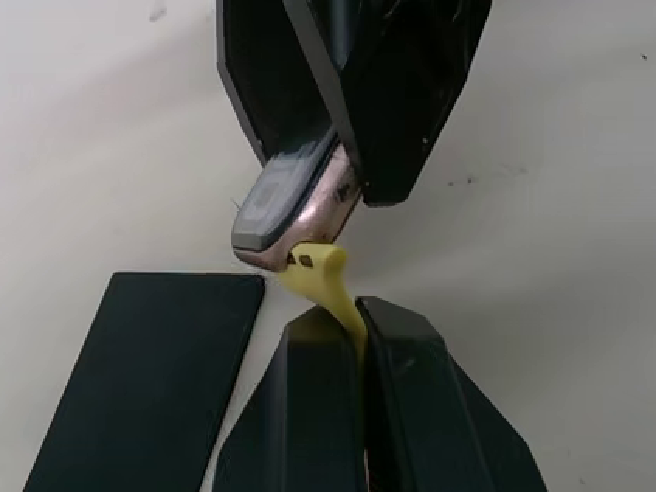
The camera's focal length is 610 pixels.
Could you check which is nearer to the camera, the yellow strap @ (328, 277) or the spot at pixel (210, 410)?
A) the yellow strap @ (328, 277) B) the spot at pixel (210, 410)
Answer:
A
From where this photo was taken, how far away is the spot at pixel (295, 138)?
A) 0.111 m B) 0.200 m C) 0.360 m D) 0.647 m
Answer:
A
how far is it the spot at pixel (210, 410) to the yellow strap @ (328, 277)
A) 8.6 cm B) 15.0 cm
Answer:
A
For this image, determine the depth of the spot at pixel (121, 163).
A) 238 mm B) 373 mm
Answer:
A
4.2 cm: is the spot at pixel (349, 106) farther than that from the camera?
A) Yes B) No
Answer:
A
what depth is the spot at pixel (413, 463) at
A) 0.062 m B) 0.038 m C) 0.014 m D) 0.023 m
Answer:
A
